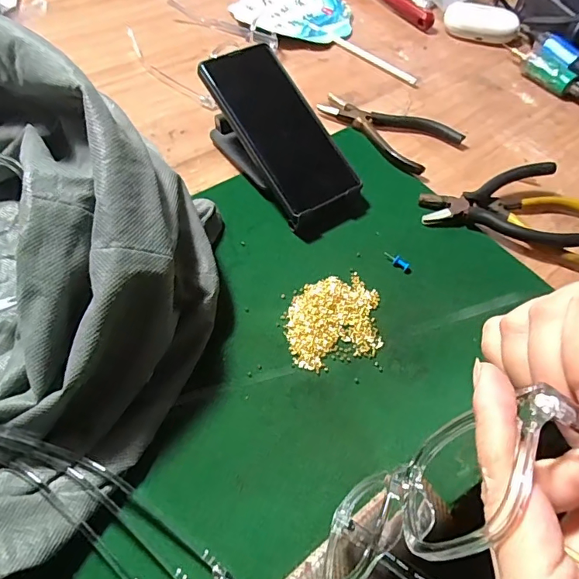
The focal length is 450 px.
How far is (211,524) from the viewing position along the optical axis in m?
0.259

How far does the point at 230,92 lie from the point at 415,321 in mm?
242

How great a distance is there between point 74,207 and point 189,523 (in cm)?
19.0

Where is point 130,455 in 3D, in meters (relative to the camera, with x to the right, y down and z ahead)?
(-0.093, 0.097, 0.265)

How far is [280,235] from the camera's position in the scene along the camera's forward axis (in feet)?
1.263

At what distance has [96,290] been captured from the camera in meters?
0.239

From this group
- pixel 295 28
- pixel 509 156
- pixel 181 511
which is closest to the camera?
pixel 181 511

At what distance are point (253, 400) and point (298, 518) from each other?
0.076 m

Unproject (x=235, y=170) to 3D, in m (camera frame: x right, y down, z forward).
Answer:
(-0.051, -0.111, 0.425)

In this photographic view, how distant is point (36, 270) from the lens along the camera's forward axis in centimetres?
23.7

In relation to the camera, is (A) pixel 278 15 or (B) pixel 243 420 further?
(A) pixel 278 15

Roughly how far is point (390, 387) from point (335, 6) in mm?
521

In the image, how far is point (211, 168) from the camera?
16.80 inches

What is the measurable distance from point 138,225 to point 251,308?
0.386 ft

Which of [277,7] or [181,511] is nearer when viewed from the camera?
[181,511]

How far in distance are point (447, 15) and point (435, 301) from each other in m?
0.425

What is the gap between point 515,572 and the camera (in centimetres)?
12.5

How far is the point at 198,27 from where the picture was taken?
0.569 m

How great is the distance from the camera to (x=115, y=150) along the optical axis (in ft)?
0.824

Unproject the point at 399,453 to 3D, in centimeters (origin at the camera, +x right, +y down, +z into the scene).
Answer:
(7.0, 10.4, 28.8)

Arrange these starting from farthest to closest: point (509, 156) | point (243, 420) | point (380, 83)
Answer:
point (380, 83) > point (509, 156) > point (243, 420)

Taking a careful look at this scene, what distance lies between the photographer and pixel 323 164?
391 millimetres

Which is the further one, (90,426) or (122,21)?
(122,21)
